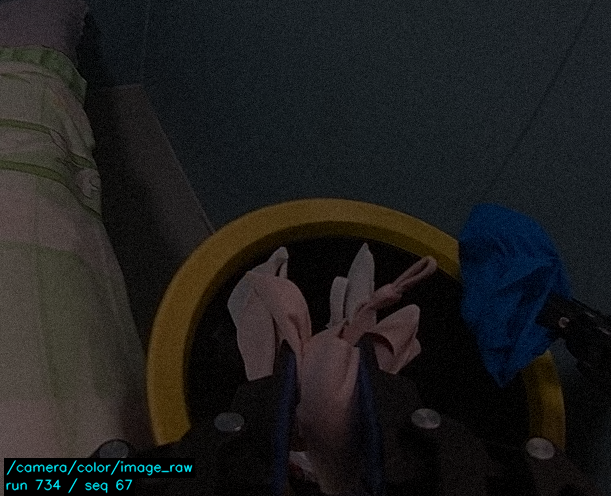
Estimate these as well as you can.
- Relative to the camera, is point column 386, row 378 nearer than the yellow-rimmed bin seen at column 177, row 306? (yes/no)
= Yes
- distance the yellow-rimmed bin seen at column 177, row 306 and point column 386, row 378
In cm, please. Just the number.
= 13.0
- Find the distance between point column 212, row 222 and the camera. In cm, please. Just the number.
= 97.4
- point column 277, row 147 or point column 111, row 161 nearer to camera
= point column 277, row 147
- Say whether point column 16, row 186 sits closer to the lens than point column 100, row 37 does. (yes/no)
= Yes
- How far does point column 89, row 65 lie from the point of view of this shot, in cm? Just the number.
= 123.5
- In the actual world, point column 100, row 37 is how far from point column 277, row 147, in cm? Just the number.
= 117.0
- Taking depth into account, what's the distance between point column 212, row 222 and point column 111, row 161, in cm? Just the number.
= 44.5
